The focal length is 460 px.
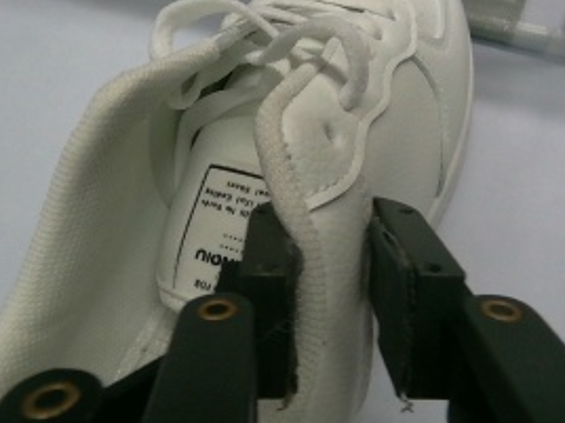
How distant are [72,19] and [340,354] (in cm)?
28.3

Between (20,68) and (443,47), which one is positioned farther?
(20,68)

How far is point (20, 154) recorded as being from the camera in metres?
0.241

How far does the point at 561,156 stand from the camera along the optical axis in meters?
0.196

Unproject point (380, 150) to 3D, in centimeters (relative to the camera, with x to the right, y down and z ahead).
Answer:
(2.5, -1.6, 11.7)

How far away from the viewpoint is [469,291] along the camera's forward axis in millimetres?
77

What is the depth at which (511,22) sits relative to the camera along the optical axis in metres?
0.227

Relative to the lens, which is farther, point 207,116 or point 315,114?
point 207,116

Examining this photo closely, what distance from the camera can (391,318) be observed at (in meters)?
0.084

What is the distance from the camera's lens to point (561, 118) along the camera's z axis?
0.204 m

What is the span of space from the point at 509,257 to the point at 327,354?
12.2cm

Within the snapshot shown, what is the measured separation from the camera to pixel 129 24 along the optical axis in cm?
27.7

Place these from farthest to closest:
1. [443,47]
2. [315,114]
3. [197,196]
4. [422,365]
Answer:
[443,47]
[197,196]
[315,114]
[422,365]

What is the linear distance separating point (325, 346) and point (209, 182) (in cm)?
6.0

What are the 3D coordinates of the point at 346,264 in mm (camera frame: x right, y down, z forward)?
(13, 11, 93)

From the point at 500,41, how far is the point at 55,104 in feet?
0.782

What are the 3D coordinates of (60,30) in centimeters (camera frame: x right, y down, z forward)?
(-13.7, -11.2, 28.3)

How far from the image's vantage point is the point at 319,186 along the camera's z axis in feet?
0.309

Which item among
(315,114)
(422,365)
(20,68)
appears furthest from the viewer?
(20,68)

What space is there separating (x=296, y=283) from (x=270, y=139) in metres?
0.029

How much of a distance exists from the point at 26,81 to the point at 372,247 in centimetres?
25.2

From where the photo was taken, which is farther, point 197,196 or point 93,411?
point 197,196

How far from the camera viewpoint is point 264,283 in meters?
0.078
